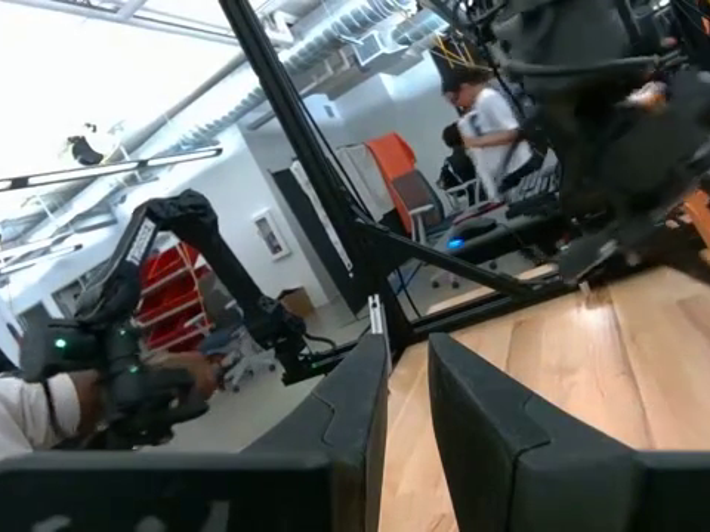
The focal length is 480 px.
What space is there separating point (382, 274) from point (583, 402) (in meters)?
0.42

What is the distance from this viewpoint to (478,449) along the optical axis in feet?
0.24

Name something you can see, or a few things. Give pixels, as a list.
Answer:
- person (496,124)

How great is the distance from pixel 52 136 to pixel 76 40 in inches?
34.35

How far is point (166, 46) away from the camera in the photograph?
434.6 centimetres

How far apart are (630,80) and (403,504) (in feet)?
1.27

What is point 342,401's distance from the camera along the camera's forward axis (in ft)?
0.23

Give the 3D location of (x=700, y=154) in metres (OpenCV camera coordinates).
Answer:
(0.218, -0.070, 0.295)

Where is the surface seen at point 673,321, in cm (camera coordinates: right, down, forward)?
(34.0, 5.9, 50.0)

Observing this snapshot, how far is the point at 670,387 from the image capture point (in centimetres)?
40.8

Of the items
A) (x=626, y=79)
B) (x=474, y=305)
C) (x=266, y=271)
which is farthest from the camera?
(x=266, y=271)

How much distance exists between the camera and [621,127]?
29.6 cm

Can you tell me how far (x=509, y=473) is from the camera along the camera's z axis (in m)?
0.06

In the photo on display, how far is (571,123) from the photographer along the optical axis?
316mm

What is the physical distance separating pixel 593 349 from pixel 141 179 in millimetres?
5192

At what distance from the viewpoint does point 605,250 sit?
335mm

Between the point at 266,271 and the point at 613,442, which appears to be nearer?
the point at 613,442

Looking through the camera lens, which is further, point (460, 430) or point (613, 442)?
point (460, 430)
